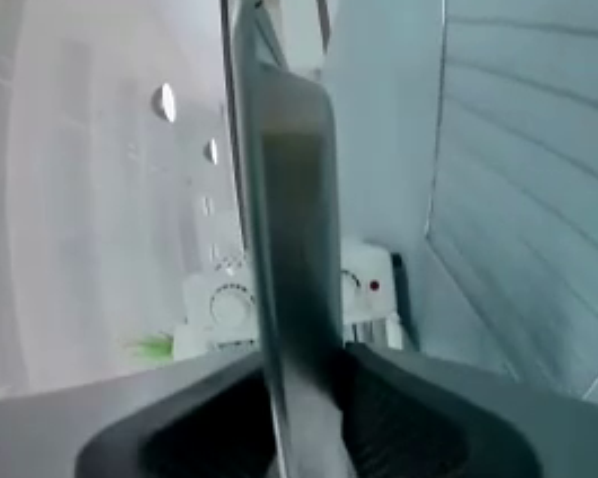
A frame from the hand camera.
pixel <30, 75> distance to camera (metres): 2.91
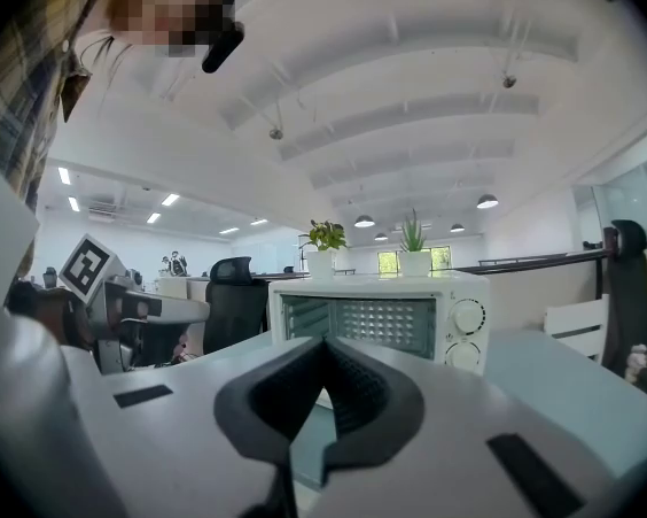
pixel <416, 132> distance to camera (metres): 2.61
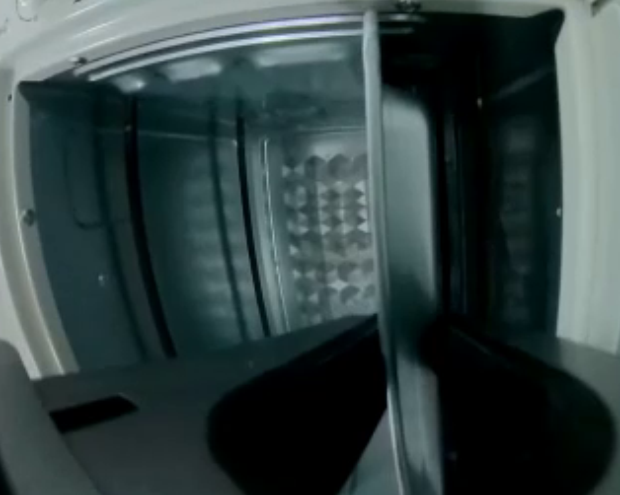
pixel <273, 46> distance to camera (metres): 0.10
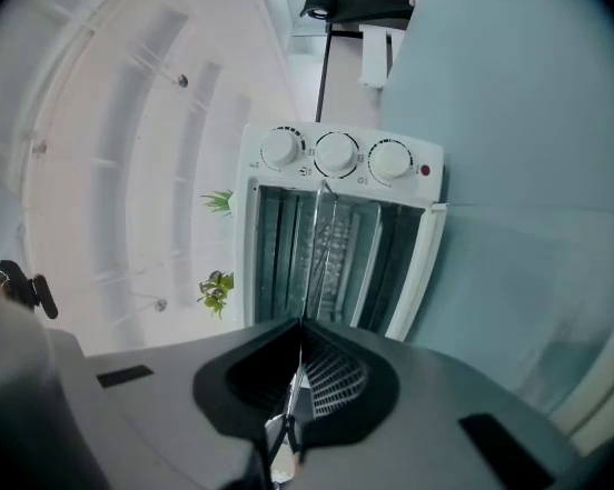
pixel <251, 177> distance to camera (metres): 0.19
